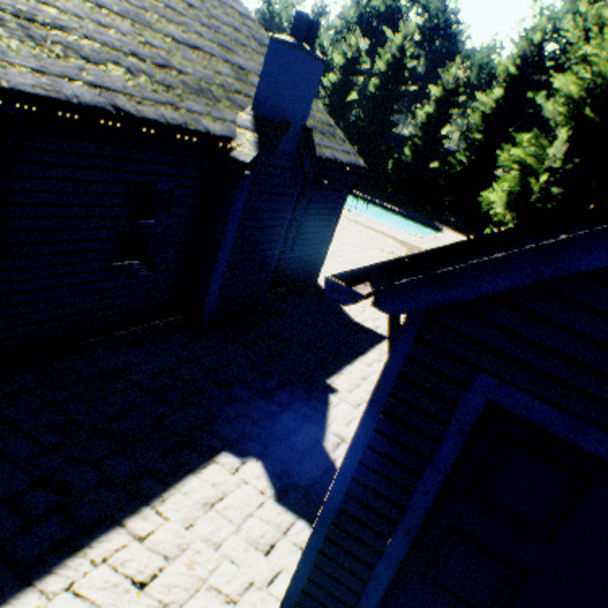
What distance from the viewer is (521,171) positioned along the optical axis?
34827 mm

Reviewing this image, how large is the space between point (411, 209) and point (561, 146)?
14.7 metres

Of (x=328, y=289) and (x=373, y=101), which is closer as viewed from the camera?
(x=328, y=289)

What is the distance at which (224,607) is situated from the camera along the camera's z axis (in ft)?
15.2

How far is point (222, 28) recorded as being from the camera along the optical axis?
413 inches

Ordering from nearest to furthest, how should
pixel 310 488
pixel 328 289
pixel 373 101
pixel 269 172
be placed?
1. pixel 328 289
2. pixel 310 488
3. pixel 269 172
4. pixel 373 101

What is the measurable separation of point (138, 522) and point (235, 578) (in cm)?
114

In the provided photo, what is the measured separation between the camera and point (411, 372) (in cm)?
386

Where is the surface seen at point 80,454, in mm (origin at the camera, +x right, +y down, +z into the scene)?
(-2528, 1716, 5860)

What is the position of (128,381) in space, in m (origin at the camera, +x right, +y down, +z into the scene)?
(-2.52, 1.13, 7.50)

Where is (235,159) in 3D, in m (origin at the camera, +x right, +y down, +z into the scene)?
(-1.10, -2.33, 8.59)

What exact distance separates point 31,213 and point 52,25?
7.21 ft

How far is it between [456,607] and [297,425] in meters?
4.07

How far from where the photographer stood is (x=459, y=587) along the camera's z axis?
400 centimetres

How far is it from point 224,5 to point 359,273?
31.7ft

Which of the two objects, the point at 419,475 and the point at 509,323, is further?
the point at 419,475

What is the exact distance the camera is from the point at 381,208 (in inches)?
1602

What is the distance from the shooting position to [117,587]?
14.8 ft

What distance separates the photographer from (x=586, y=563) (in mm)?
3544

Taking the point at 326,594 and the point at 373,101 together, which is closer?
the point at 326,594

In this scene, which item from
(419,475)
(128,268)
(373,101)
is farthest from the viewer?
(373,101)

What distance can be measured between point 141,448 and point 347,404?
3.84 meters

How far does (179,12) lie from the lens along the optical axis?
922 centimetres
